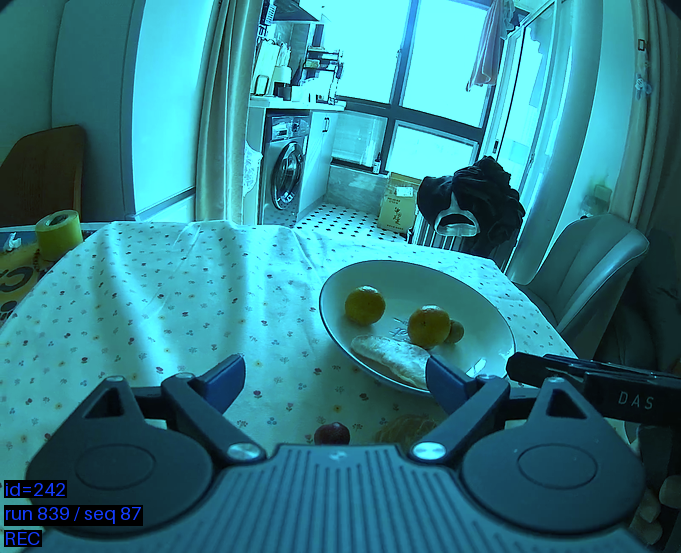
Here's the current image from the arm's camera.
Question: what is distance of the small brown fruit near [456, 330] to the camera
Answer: About 31.5 cm

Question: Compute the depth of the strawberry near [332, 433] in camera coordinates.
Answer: About 20.2 cm

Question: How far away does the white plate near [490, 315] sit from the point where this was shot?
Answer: About 33.5 cm

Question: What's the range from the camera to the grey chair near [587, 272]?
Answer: About 85.9 cm

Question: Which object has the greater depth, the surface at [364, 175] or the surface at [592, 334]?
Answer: The surface at [364, 175]

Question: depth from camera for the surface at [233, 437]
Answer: About 6.1 cm

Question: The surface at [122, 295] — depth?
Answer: About 28.2 cm

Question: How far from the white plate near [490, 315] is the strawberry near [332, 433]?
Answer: About 23.3 cm

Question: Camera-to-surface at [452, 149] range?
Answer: About 250.4 cm

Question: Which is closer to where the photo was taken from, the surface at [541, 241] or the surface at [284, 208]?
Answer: The surface at [541, 241]

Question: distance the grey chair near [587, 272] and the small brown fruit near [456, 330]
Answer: About 94.1 cm

